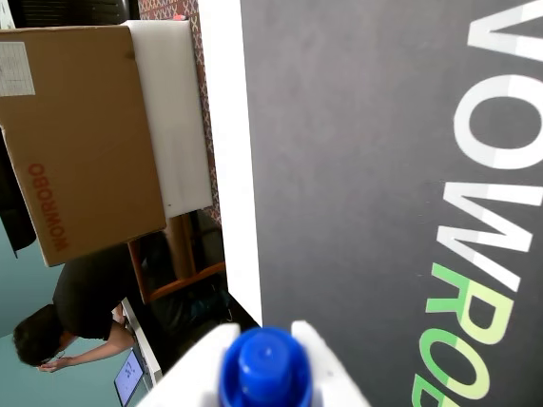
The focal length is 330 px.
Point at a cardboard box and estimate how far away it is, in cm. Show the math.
Position in the image: (64, 86)
Endpoints: (47, 29), (119, 243)
Apparent size = √((119 − 47)² + (243 − 29)²) = 226 px
Actual size ≈ 40.1 cm
Distance = focal length × actual size ÷ apparent size = 330 × 40.1 ÷ 226 = 58.6 cm
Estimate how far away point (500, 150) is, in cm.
13.9
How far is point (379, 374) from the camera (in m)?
0.237
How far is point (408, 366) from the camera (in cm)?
21.3
